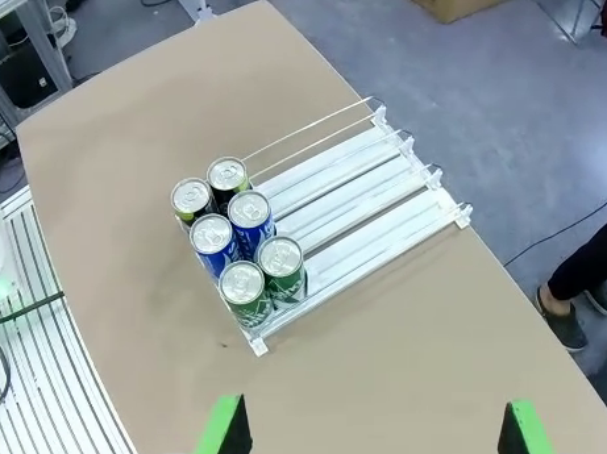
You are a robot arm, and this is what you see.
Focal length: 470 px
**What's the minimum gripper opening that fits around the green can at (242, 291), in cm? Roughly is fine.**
5

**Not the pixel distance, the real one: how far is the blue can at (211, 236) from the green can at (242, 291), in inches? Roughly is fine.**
3

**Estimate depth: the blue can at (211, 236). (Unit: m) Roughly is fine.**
0.53

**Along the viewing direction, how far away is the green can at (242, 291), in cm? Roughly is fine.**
51

